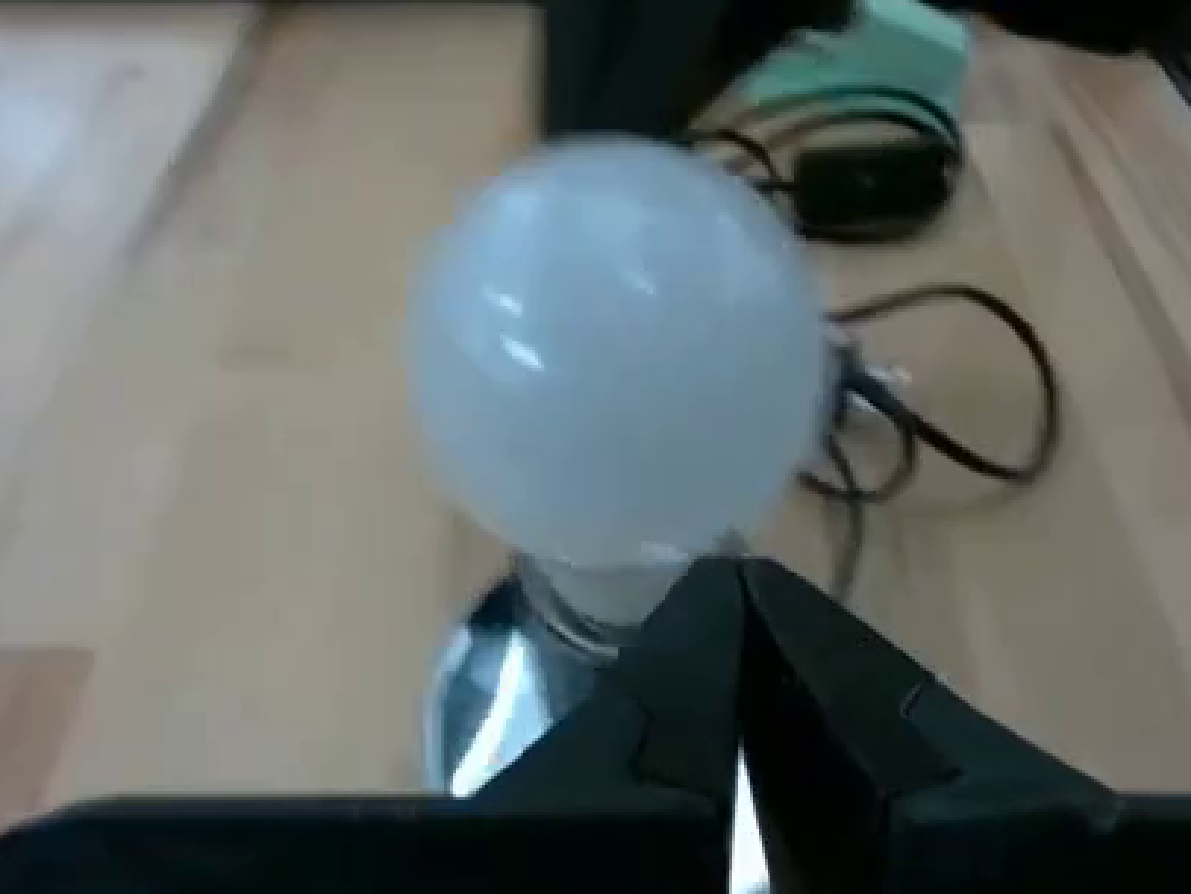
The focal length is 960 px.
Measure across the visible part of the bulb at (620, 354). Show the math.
Actual size: about 5.9 cm
Opposite edges: (600, 139), (641, 566)
Size in the image = sqrt((641 - 600)^2 + (566 - 139)^2) = 429 px
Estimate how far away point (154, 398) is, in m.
0.293
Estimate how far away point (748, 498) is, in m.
0.130
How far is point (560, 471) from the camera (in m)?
0.124
